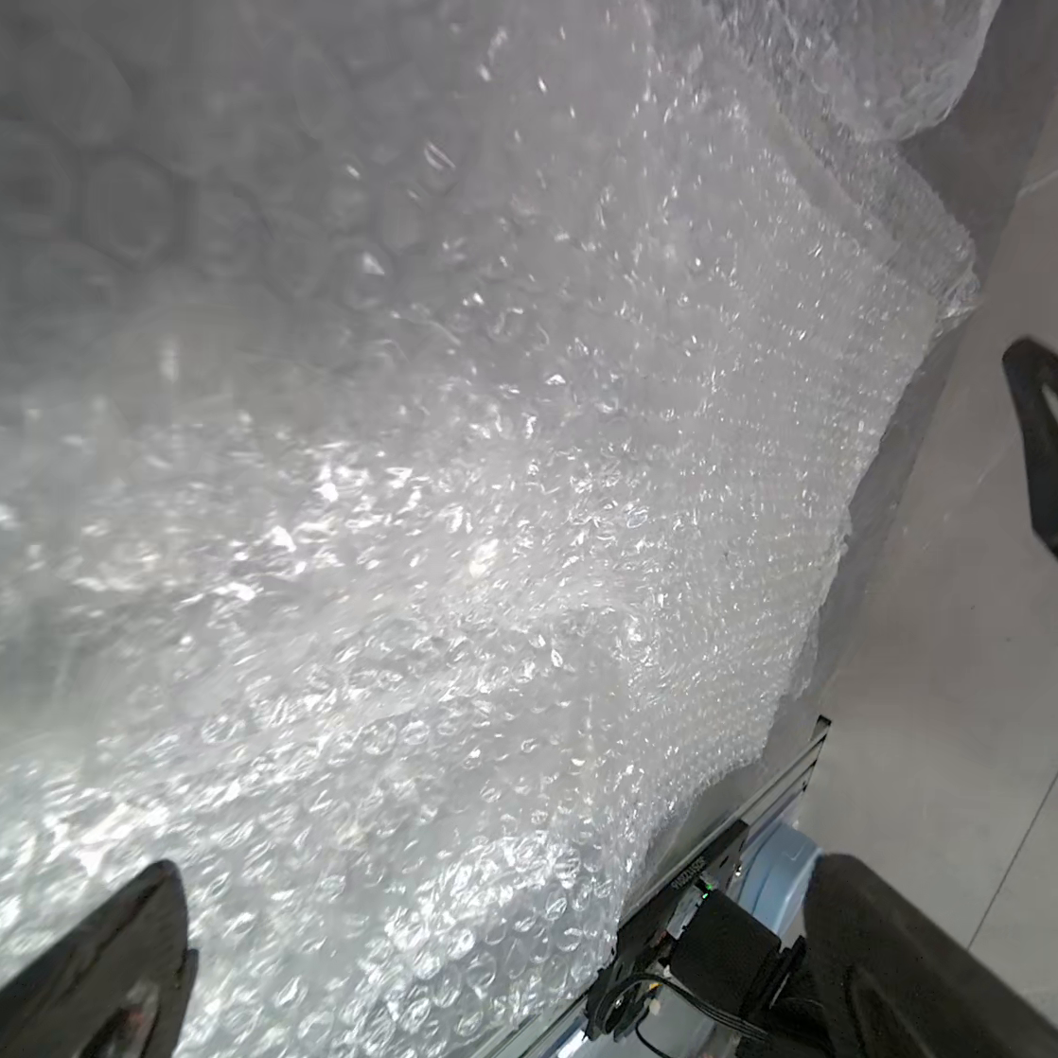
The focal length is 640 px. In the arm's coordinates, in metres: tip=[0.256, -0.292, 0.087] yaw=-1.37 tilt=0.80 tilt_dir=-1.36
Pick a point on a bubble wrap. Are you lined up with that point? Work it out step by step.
Bubble wrap: at (243, 412)
Going straight down, the gripper lands at: (278, 702)
Gap right in the picture ≈ 0.003 m
Gap up in the picture ≈ 0.059 m
Picture right, in the arm's axes = (cos(yaw), sin(yaw)) = (cos(-1.37), sin(-1.37)) = (0.199, -0.980)
Picture up, in the arm's axes = (-sin(yaw), cos(yaw)) = (0.980, 0.199)
Move = gap right × picture right + gap up × picture up = 0.003 × (0.199, -0.980) + 0.059 × (0.980, 0.199) = (0.058, 0.009) m
Target = tip + move = (0.256, -0.292) + (0.058, 0.009) = (0.314, -0.283) m
Length of the move = √(0.058² + 0.009²) = 0.059 m
Lined up (within 0.02 m)? 0.059 ≥ 0.02, so no
